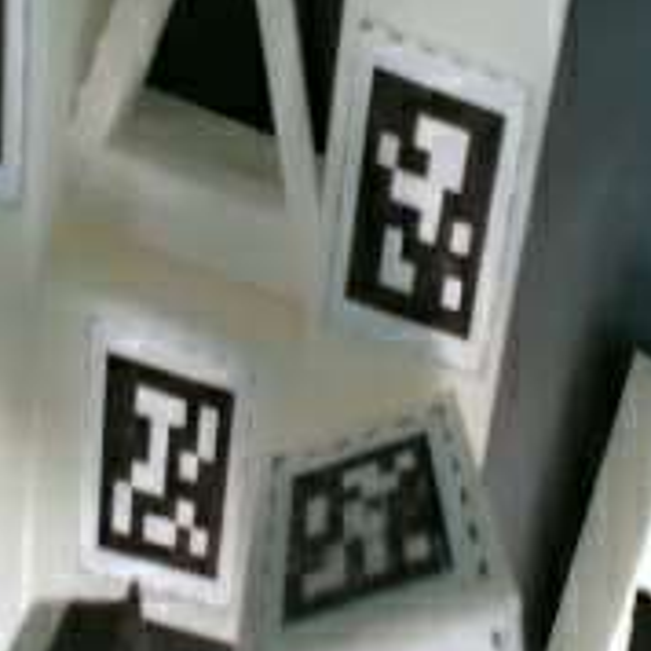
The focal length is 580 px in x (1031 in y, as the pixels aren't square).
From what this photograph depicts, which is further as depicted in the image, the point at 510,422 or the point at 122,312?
the point at 510,422

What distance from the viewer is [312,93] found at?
0.18 m

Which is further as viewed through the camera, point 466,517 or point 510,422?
point 510,422

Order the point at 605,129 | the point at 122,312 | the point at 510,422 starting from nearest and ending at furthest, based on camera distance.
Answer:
the point at 122,312, the point at 605,129, the point at 510,422

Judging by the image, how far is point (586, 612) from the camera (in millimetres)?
198

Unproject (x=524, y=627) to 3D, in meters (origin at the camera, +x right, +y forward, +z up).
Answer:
(0.076, 0.219, -0.065)

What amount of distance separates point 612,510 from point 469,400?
0.13 m

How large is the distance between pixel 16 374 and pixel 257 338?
39 mm

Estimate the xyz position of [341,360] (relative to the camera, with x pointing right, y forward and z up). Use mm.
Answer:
(3, 93, -3)

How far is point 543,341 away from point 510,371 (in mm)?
12

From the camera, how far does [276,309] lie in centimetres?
9.8

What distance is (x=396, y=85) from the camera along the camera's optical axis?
8.5 centimetres

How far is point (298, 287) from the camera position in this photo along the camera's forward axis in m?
0.10

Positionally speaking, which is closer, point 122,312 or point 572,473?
point 122,312

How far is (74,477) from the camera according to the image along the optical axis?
3.86 inches

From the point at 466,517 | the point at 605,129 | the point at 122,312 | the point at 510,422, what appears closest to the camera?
the point at 466,517

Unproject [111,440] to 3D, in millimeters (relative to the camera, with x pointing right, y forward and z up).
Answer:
(-35, 96, -11)

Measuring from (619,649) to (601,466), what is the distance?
0.120 ft

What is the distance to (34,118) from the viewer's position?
87mm

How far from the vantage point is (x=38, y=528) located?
10.0cm

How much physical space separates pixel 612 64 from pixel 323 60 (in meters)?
0.09

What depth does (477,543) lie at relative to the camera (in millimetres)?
67
